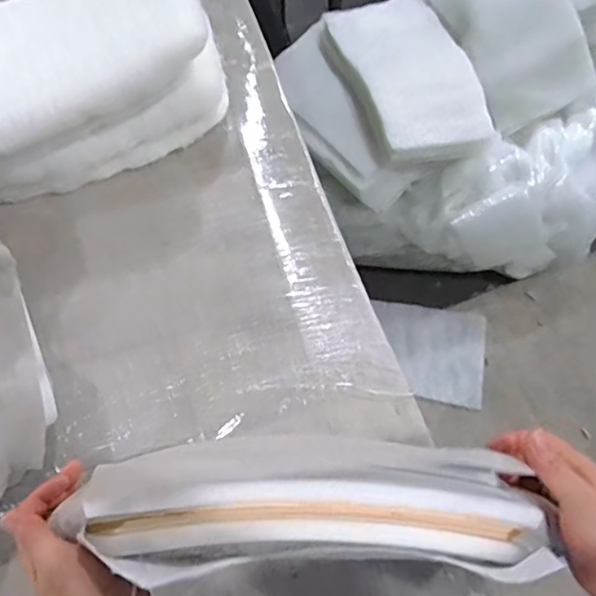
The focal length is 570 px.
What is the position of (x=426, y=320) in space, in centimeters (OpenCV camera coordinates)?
(34.7, 6.1, 155.2)

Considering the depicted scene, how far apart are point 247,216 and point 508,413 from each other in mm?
934

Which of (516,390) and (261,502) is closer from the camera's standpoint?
(261,502)

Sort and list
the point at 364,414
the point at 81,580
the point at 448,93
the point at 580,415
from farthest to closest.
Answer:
the point at 580,415, the point at 448,93, the point at 364,414, the point at 81,580

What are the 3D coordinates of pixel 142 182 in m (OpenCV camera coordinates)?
(-0.240, -0.178, 0.875)

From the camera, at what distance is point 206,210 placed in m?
0.85

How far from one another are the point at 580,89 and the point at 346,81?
555 mm

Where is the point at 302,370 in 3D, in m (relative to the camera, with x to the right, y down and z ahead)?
(0.006, 0.091, 0.721)

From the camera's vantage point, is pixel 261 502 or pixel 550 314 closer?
pixel 261 502

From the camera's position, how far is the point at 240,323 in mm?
763

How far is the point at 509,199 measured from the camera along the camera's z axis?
4.291 feet

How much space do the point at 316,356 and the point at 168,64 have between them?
0.42 meters

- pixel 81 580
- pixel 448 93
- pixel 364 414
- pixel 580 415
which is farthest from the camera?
pixel 580 415

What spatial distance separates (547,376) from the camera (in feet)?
4.88

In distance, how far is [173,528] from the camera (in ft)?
1.55

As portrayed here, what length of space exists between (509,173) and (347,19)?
532 millimetres

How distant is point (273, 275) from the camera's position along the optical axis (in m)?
0.79

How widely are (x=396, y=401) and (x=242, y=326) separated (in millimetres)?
221

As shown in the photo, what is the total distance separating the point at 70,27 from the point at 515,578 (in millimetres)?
769

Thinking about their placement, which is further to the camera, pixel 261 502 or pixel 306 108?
pixel 306 108

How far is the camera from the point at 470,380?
149.5 centimetres

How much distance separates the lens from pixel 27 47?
27.72 inches

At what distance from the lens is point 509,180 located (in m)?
1.35
